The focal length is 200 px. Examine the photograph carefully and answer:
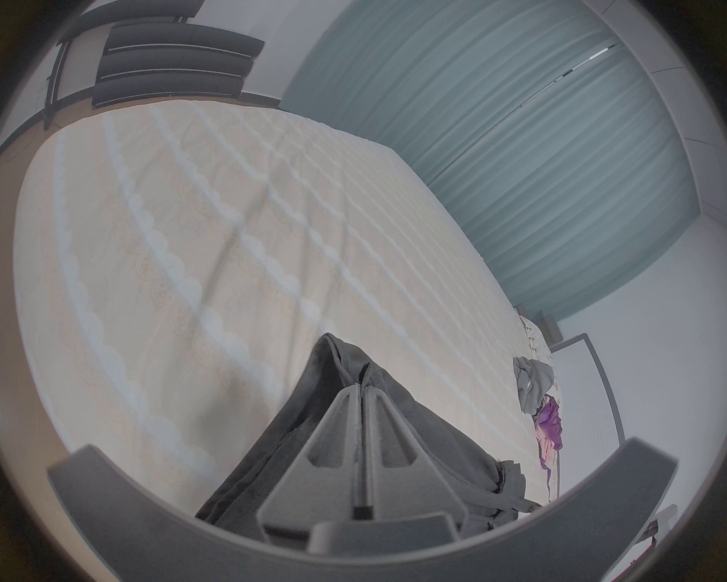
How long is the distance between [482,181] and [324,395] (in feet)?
5.327

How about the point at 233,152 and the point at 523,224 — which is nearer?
the point at 233,152

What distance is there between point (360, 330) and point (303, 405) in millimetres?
107

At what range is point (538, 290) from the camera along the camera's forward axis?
1.359 metres

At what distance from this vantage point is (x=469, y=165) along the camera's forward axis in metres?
1.157

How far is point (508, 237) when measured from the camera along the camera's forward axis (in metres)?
1.278

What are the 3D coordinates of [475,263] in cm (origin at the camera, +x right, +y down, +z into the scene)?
(53.1, -13.0, 85.1)

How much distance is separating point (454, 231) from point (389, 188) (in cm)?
54.5

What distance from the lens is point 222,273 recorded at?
0.480ft

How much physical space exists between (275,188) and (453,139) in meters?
1.500

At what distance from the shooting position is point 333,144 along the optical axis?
465 millimetres

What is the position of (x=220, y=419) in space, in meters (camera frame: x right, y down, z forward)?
(-0.096, 0.086, 0.099)

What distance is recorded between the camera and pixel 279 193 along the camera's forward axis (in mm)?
237

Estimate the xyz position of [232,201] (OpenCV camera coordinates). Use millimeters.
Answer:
(-146, -101, 183)

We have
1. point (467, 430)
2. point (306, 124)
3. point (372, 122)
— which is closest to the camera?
point (467, 430)

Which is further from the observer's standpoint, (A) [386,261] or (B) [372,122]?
(B) [372,122]

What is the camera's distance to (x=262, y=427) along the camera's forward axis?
0.114 meters

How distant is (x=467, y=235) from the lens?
55.57 inches

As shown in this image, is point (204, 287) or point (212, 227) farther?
point (212, 227)

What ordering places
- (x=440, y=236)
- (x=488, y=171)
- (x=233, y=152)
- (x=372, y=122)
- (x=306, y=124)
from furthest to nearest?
(x=372, y=122), (x=488, y=171), (x=440, y=236), (x=306, y=124), (x=233, y=152)

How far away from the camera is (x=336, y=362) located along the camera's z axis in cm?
16.3

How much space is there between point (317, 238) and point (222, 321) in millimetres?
154

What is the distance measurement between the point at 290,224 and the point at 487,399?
1.588ft
